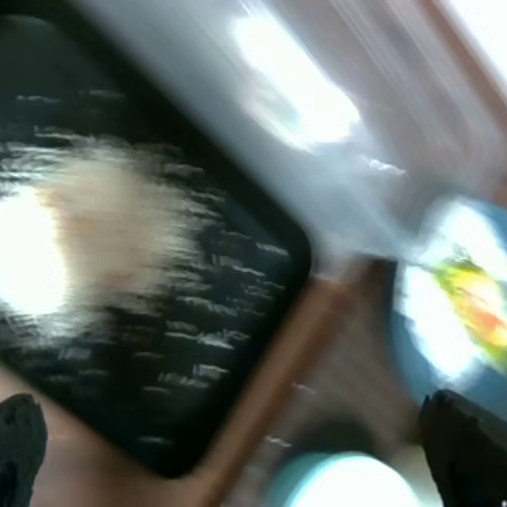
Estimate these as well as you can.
Shift needed to aim at the black tray near (17, 49), excluding any forward motion in centimeters? Roughly is fine.
=> 13 cm to the left and 6 cm up
How far does the hand have to reach forward to get level with the black tray near (17, 49) in centimeters? Roughly is fine.
=> 23 cm
